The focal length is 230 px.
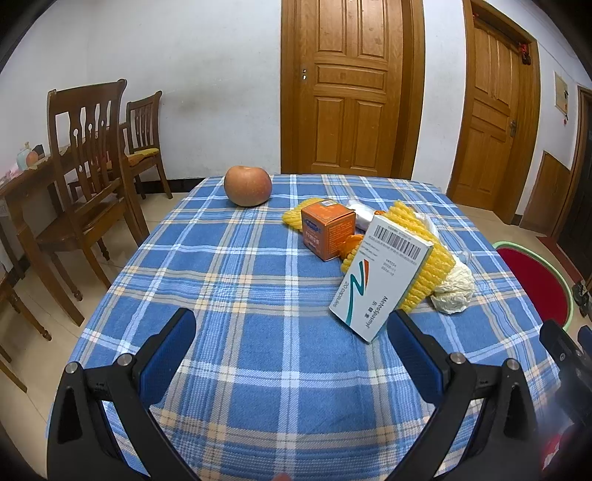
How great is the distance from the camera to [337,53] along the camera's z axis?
1.207 metres

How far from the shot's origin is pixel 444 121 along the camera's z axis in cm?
118.0

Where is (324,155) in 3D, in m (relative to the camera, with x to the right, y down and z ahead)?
(0.247, -0.723, 1.718)

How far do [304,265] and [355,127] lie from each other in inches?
65.26

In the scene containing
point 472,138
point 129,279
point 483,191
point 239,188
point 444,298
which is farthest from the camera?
point 483,191

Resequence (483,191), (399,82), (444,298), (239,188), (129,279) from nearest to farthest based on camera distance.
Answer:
(444,298) → (129,279) → (239,188) → (399,82) → (483,191)

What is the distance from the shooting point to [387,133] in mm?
1515

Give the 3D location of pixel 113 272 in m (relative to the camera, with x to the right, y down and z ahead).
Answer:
(-1.048, 0.158, 1.014)

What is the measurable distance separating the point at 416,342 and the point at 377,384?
0.088 metres

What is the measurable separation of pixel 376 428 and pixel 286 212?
10.57 inches

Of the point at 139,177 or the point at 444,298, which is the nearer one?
the point at 444,298

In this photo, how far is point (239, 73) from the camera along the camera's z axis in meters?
1.186

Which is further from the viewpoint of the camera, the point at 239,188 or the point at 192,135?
the point at 192,135

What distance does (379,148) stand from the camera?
5.238 feet

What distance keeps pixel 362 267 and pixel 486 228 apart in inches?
79.71

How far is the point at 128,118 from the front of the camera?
4.238 ft

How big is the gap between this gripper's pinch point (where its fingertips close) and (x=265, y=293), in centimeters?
8.8

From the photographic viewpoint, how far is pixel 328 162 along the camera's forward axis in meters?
1.747

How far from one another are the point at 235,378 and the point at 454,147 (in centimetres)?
188.1

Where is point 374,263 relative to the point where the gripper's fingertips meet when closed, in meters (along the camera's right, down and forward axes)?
(0.060, -0.021, 0.029)

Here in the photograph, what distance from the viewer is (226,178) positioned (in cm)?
33.0

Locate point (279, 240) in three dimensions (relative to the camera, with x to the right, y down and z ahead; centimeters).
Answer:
(-1.7, -0.6, 28.4)

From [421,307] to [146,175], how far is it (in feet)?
7.321

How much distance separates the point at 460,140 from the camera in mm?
1231

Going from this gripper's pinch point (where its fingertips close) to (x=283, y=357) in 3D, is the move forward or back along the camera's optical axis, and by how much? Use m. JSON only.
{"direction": "forward", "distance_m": 0.029}

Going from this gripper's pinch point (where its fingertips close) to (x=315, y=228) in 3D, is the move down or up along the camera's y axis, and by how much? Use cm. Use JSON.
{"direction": "up", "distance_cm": 5.3}

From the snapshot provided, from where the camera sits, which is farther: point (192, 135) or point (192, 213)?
point (192, 135)
